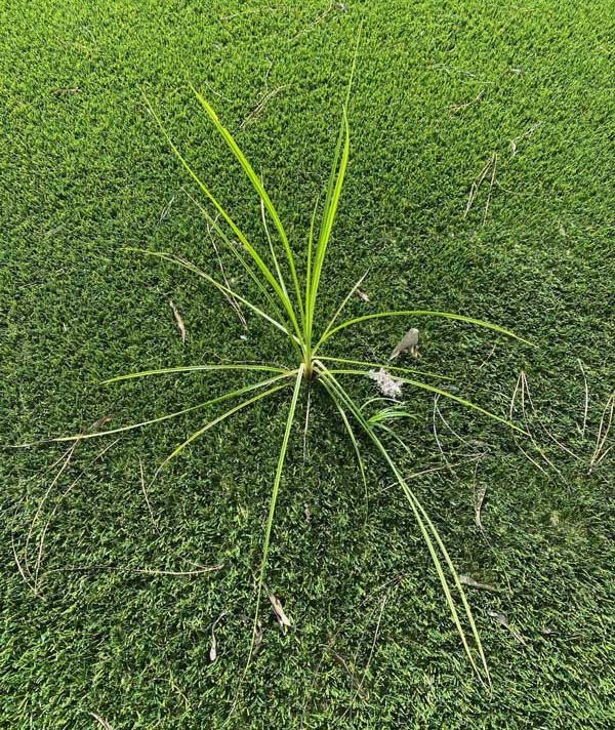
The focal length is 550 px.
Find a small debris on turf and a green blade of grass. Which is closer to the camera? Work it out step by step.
Small debris on turf: pixel (178, 320), depth ≈ 54.6 cm
Green blade of grass: pixel (424, 528), depth ≈ 44.2 cm
Depths: 44.2 < 54.6
Closer to the camera: green blade of grass
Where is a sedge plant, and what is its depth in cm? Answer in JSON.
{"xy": [311, 354], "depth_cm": 47.5}
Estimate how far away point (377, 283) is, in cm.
56.8
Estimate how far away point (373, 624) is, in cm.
43.4
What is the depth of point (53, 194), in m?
0.608
